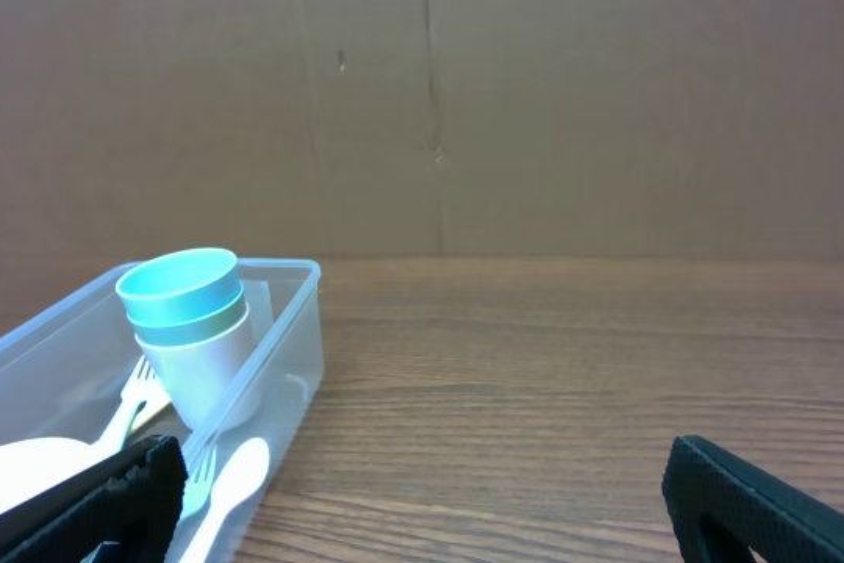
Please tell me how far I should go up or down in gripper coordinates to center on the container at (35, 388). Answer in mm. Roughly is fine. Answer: down by 139 mm
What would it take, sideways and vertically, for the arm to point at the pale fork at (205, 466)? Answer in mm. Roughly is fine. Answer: left by 102 mm; down by 111 mm
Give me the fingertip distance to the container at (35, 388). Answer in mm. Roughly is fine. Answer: roughly 361 mm
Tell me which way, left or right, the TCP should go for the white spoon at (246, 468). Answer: left
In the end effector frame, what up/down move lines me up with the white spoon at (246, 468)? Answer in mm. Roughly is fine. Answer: down by 167 mm
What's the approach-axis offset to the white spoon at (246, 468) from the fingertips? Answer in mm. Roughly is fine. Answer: roughly 165 mm
